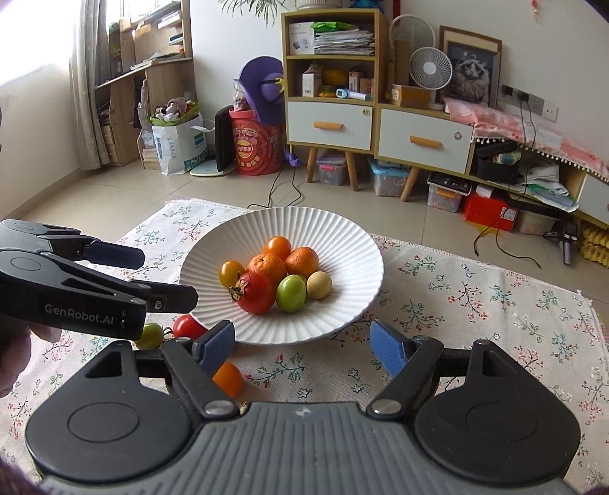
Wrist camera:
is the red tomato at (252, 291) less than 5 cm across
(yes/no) Yes.
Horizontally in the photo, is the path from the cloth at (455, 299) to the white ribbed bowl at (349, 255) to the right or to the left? left
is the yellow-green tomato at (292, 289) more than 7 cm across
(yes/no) No.
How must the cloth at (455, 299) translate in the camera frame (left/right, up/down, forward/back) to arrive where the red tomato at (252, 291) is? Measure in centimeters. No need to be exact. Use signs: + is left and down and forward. [22, -2, -5]
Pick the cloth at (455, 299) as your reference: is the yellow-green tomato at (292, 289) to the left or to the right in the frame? left
